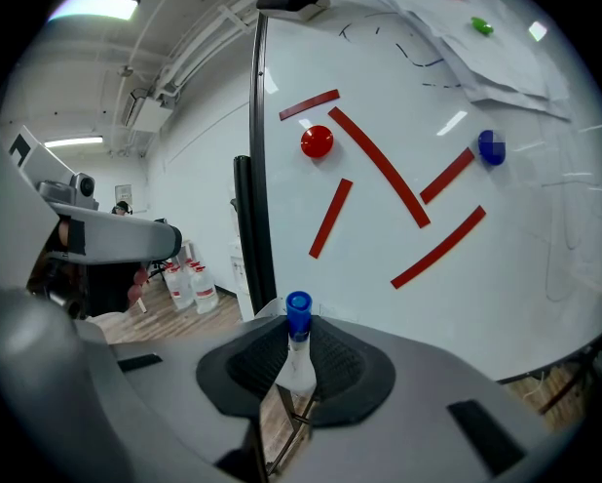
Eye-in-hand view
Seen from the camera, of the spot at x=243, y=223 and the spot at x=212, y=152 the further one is the spot at x=212, y=152.
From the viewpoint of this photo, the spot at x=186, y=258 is 2.00 metres away.
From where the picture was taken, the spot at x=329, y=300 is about 0.15 metres away.
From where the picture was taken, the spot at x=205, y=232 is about 1.75 metres away.
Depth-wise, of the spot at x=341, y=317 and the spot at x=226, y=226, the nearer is the spot at x=341, y=317.
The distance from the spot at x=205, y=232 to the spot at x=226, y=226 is 0.51 metres.
